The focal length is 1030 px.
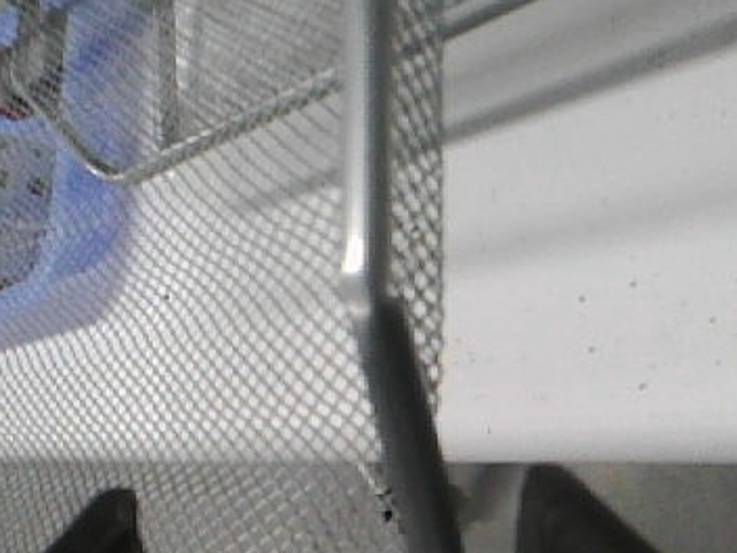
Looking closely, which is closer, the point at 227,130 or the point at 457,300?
the point at 457,300

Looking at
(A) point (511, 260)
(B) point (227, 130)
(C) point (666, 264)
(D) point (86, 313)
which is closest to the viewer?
(C) point (666, 264)

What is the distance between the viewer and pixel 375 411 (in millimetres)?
111

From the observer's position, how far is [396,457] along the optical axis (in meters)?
0.113

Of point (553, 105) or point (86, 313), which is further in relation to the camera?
point (86, 313)

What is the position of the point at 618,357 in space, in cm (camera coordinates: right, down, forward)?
(5.6, 1.8, 23.5)

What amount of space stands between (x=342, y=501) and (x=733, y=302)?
0.329 feet

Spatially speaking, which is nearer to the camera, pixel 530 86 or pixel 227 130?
pixel 530 86

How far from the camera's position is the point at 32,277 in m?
0.458

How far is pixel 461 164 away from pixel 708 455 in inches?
3.99

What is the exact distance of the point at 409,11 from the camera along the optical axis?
0.118 metres

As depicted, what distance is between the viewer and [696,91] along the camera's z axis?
0.231 meters

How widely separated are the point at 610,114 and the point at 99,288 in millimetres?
250

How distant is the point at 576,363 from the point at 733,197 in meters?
0.051

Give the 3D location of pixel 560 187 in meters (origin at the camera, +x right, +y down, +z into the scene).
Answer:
(0.047, -0.022, 0.254)

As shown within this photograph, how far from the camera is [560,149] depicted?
0.256 m

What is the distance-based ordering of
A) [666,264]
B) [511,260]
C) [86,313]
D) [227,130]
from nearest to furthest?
[666,264] → [511,260] → [227,130] → [86,313]

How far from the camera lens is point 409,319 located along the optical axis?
108mm

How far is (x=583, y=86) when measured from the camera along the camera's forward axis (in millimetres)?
254

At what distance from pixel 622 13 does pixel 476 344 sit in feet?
0.289

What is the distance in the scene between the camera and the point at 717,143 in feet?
0.739

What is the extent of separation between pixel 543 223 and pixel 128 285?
21.1 cm

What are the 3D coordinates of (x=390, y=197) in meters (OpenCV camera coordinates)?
(0.002, -0.008, 0.106)
